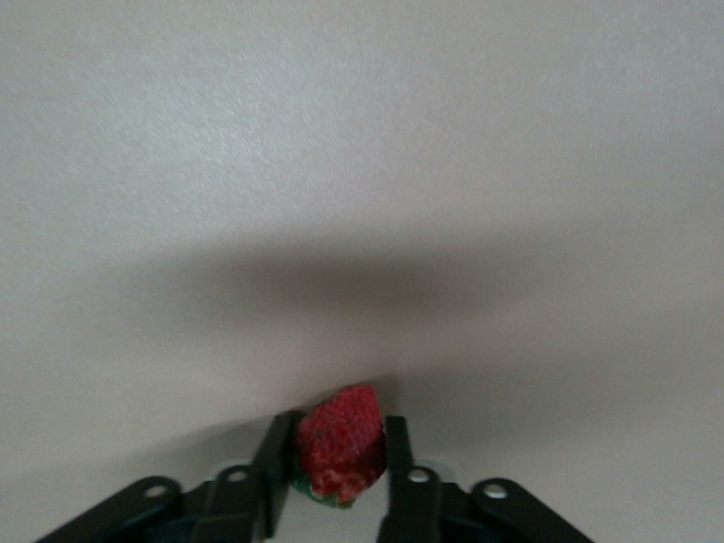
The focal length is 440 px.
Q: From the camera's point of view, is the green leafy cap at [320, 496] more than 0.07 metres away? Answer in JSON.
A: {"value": true}
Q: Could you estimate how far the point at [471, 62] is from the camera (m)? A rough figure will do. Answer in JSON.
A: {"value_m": 0.14}
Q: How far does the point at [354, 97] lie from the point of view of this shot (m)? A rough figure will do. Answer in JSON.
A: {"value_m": 0.14}
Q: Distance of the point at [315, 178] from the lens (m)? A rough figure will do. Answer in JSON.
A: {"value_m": 0.14}
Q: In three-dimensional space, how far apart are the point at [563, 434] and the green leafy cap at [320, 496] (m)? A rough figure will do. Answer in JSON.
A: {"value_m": 0.10}
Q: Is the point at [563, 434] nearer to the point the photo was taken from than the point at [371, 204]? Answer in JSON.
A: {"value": false}
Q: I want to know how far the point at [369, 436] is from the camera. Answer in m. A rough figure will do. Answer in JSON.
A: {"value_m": 0.14}
